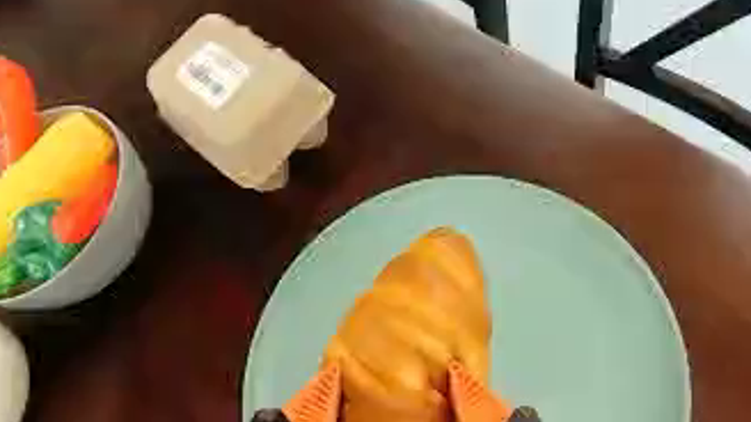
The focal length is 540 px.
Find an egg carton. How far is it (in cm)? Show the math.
Position in the image: (243, 102)
Edges: (196, 153), (281, 50)
Size in pixels = sqrt((281 - 196)**2 + (153 - 50)**2) = 134 px
Actual size ~ 9.6 cm
Depth = focal length * actual size / size in pixels = 540 * 9.6 / 134 = 38.7 cm
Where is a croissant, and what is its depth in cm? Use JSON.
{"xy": [415, 342], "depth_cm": 18.9}
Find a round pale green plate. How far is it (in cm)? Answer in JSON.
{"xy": [607, 319], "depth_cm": 30.5}
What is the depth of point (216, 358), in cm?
38.4
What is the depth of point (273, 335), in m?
0.359
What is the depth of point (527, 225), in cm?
33.8
